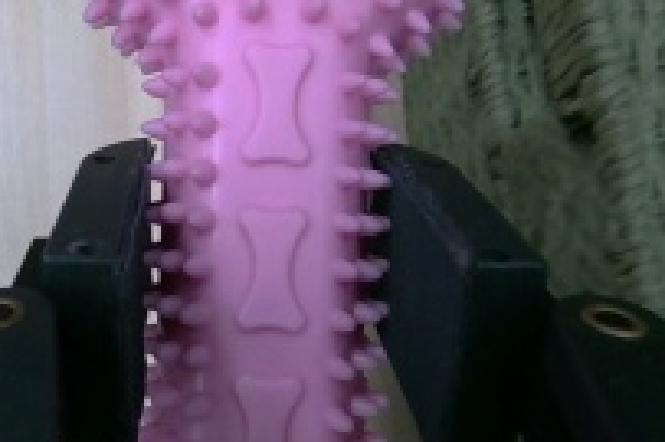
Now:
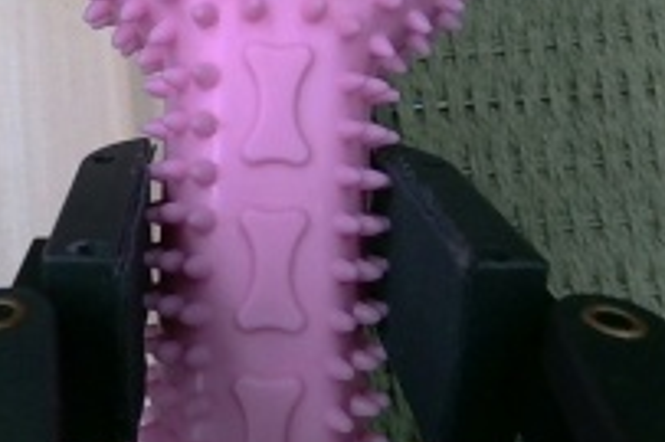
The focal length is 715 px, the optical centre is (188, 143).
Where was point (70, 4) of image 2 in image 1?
out of view
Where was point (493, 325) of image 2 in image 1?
on the gripper
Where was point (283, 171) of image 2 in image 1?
moved
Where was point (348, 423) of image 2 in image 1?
on the gripper
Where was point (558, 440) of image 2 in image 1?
on the gripper
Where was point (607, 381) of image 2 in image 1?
on the gripper
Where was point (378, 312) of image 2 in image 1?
on the gripper
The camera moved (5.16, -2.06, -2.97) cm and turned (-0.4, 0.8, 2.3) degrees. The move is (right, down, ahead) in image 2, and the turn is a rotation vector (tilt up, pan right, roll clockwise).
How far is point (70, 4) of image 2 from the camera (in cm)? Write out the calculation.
Same point in image 1: out of view, so can't triangulate
Depth by eye ≈ 30.1 cm
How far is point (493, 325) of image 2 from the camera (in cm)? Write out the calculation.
Same point in image 1: it moves with the camera, so can't triangulate
Depth by eye ≈ 6.7 cm
